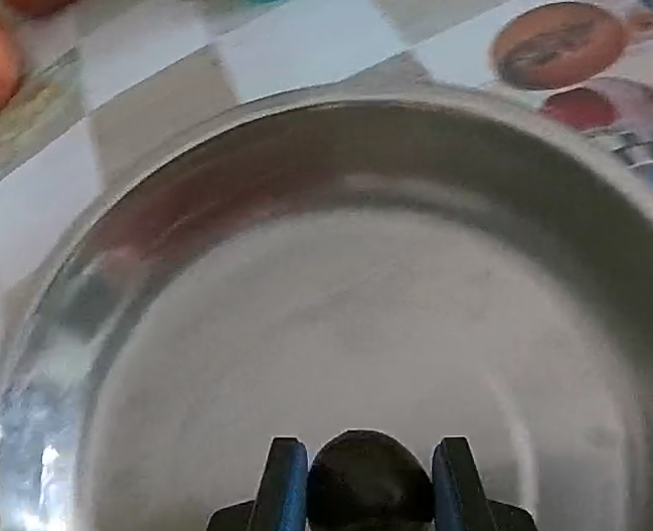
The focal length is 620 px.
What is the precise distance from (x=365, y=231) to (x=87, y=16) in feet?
0.71

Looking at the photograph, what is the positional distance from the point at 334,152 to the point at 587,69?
9.3 cm

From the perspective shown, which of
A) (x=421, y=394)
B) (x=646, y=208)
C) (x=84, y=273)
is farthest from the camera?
(x=84, y=273)

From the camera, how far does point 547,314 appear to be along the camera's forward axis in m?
0.17

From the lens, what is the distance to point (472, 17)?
0.708ft

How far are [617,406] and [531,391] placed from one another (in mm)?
25

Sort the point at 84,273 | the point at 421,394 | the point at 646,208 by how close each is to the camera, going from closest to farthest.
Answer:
the point at 646,208 → the point at 421,394 → the point at 84,273

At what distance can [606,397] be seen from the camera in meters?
0.15

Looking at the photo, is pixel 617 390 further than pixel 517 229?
No

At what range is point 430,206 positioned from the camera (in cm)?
18.6

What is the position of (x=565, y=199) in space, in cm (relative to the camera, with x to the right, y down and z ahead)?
(6.4, -1.8, 15.7)

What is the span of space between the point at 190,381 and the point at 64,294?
0.170 ft

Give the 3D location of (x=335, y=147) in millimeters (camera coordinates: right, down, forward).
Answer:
(3, -36, 188)

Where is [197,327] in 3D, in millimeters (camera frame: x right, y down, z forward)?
(-43, 20, 202)

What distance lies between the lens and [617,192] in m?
0.14

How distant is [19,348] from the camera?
0.615ft

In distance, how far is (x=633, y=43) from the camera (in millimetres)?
190

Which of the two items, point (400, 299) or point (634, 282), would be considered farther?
point (400, 299)

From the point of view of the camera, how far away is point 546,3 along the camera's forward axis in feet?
0.68

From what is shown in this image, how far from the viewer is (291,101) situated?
7.29 inches

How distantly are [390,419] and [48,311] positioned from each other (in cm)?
11.7

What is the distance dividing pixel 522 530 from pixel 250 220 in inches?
5.58

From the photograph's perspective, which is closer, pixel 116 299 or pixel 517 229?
pixel 517 229
